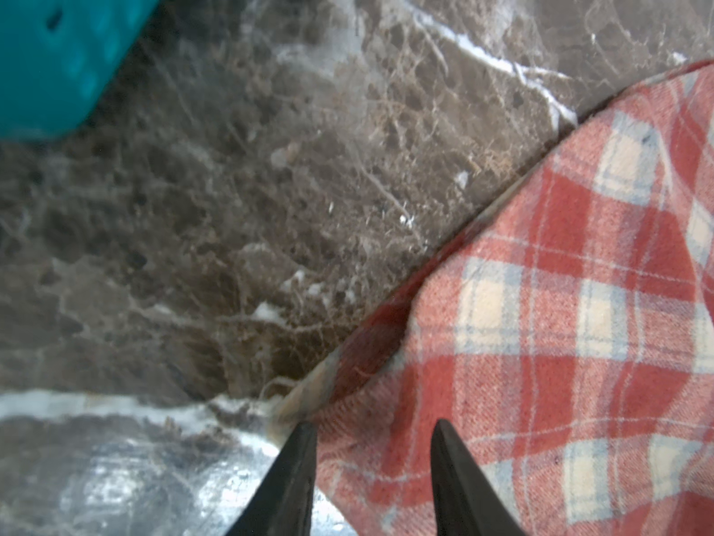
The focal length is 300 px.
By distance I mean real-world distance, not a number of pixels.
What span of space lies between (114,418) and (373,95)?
0.141m

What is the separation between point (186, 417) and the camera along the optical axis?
105mm

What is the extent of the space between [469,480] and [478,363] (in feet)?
0.268

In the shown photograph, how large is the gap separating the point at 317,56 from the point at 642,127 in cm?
19.6

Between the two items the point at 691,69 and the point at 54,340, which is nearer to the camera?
the point at 54,340

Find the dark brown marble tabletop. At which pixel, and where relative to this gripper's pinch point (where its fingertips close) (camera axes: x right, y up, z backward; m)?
[124,483], offset (-0.078, -0.013, -0.005)

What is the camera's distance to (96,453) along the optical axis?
0.316ft

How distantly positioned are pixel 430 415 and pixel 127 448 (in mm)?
109

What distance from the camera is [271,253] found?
11.3 centimetres

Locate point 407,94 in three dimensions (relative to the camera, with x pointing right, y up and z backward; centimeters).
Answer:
(2.2, 7.1, -13.0)

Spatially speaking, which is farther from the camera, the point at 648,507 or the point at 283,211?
the point at 648,507

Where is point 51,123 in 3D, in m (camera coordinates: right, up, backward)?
(-0.081, 0.036, -0.084)

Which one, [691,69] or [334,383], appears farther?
[691,69]

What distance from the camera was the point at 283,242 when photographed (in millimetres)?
114

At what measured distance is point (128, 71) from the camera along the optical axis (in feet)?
0.313

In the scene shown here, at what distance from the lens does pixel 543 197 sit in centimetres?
15.4

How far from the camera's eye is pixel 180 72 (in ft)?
0.328

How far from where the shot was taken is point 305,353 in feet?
0.389
